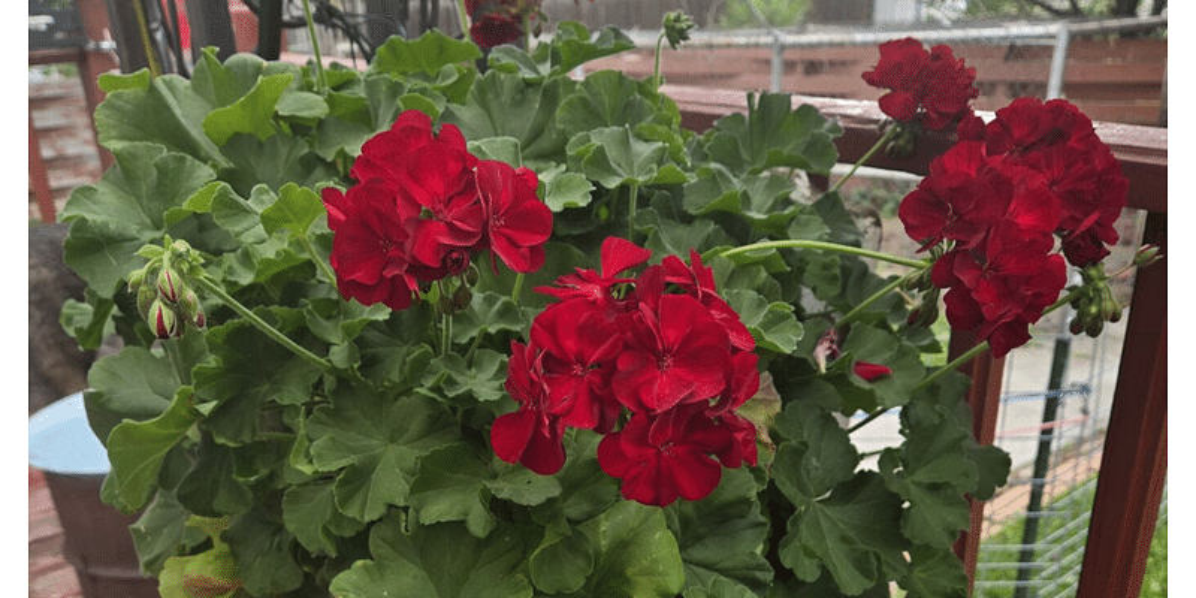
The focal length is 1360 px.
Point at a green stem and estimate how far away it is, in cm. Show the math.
Location: (962, 362)
Edge pixels: (848, 431), (1081, 287)
Size in pixels = √((1081 - 848)² + (431 - 287)²) = 274 px
Real size ≈ 13.1 cm
Depth = focal length × real size / size in pixels = 1360 × 13.1 / 274 = 65.0 cm
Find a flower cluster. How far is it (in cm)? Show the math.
Location: (634, 373)
Edge pixels: (512, 355), (751, 396)
Size in pixels = √((751 - 512)² + (396 - 355)²) = 242 px
Real size ≈ 8.7 cm
Depth = focal length × real size / size in pixels = 1360 × 8.7 / 242 = 48.9 cm
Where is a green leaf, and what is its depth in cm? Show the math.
Location: (126, 211)
Edge pixels: (75, 271), (177, 154)
Size in pixels = √((177 - 75)² + (271 - 154)²) = 155 px
Real size ≈ 7.6 cm
Depth = focal length × real size / size in pixels = 1360 × 7.6 / 155 = 66.7 cm
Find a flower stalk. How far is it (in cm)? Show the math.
Location: (825, 248)
Edge pixels: (721, 253), (929, 262)
Size in pixels = √((929 - 721)² + (262 - 253)²) = 208 px
Real size ≈ 9.1 cm
Depth = focal length × real size / size in pixels = 1360 × 9.1 / 208 = 59.5 cm
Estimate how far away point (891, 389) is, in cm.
68.8
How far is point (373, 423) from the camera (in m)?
0.61
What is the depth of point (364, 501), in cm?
59.5
